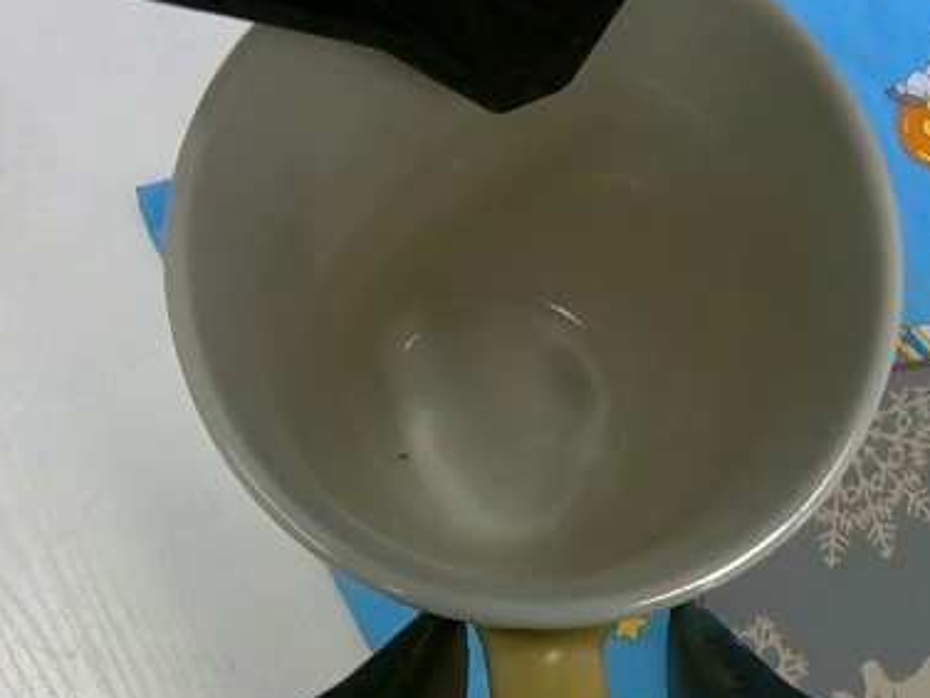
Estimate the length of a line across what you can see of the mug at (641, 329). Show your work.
Physical span ≈ 7.6 cm
Endpoints: (302, 541), (884, 178)
Span in the image = √((884 - 302)² + (541 - 178)²) = 686 px
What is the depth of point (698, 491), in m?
0.14
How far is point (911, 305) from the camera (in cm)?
38.3
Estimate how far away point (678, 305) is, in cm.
14.5
